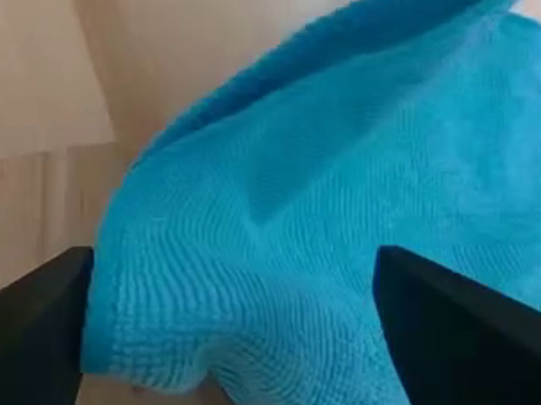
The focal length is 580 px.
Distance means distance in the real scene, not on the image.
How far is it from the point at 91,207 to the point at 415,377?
0.083 metres

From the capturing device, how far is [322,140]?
15.3cm

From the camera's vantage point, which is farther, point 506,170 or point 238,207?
point 506,170

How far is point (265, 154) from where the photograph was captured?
0.474 feet

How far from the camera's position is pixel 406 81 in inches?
5.81

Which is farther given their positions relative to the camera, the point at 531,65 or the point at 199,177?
the point at 531,65

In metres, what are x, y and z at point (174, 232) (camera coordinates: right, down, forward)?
(-0.020, 0.006, 0.120)

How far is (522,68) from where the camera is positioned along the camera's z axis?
23.8 cm

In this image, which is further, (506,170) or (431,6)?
(506,170)

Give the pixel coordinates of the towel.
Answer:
[374, 238]

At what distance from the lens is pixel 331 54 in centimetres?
13.5

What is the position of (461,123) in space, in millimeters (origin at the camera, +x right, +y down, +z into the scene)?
(66, -28, 212)

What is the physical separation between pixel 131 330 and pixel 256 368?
36 mm

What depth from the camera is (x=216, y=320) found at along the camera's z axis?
116 millimetres

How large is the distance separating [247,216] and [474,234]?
8.9cm

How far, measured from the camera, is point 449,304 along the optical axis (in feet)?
0.292

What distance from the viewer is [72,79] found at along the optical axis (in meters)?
0.148

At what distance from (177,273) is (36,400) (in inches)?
1.65
